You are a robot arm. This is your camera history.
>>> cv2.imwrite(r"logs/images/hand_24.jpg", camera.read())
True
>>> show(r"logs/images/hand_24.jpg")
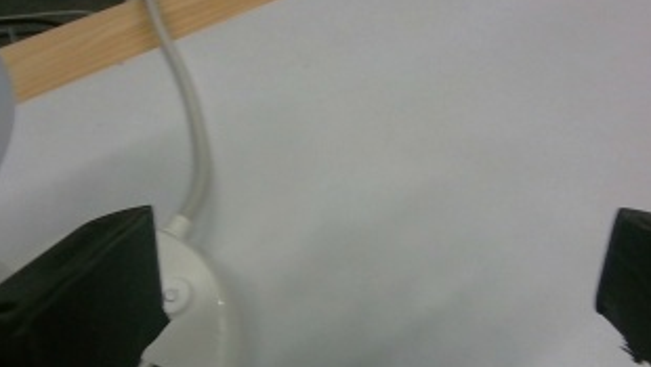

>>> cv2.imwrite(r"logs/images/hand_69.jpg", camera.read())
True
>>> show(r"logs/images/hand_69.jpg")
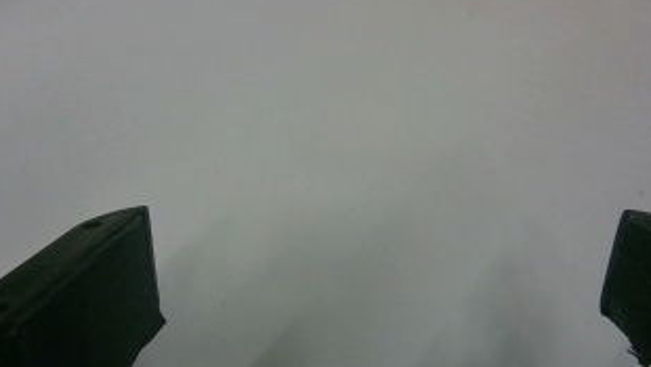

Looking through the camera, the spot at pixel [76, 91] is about 0.19 metres away.
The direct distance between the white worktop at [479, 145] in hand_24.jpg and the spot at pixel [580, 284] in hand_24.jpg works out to 0.09 metres.
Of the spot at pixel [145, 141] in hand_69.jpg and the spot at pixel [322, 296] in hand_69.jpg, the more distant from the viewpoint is the spot at pixel [145, 141] in hand_69.jpg.
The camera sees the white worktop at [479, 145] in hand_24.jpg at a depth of 0.26 metres.
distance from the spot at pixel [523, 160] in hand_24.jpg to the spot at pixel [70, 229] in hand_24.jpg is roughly 0.25 metres
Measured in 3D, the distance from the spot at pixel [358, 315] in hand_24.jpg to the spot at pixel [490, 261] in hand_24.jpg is 0.07 metres.
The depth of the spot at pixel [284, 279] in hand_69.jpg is 0.14 metres.
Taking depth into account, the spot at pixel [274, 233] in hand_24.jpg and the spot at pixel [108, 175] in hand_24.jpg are 0.10 metres apart.
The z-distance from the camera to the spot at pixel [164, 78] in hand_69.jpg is 0.19 metres.
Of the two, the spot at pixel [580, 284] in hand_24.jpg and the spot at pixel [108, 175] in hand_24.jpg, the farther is the spot at pixel [108, 175] in hand_24.jpg.
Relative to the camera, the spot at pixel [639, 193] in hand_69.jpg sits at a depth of 0.16 metres.
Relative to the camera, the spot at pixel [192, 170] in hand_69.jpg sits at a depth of 0.16 metres.
